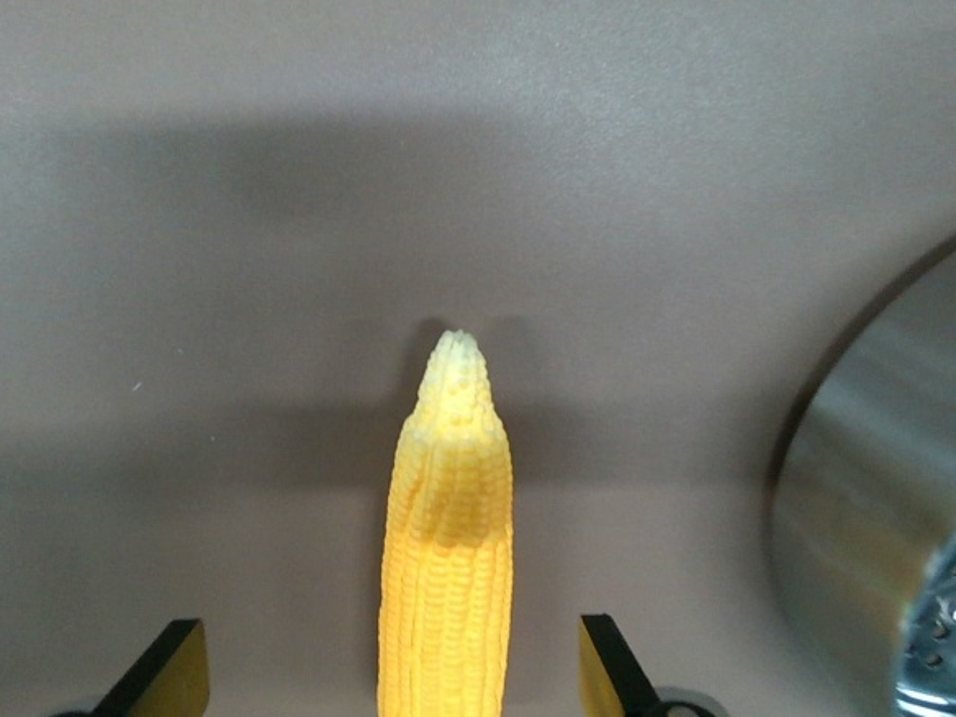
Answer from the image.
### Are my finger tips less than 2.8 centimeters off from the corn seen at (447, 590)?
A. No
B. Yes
A

